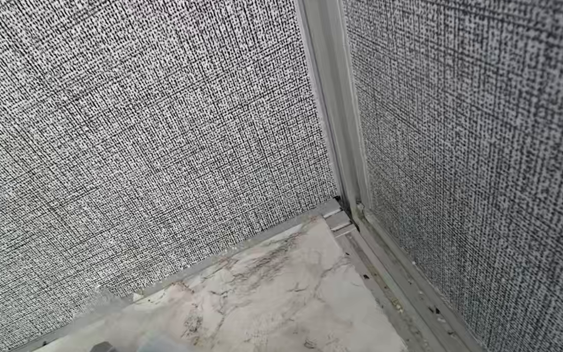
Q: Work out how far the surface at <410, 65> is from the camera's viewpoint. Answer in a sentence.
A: The distance between the lens and the surface at <410, 65> is 33.3 cm.
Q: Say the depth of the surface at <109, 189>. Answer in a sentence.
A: In this image, the depth of the surface at <109, 189> is roughly 44.8 cm.
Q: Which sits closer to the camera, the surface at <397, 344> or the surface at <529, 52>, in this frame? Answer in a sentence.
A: Of the two, the surface at <397, 344> and the surface at <529, 52>, the one nearest the camera is the surface at <529, 52>.
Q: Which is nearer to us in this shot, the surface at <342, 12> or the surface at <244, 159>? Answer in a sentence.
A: The surface at <342, 12> and the surface at <244, 159> differ in depth, and the closer of them is the surface at <342, 12>.
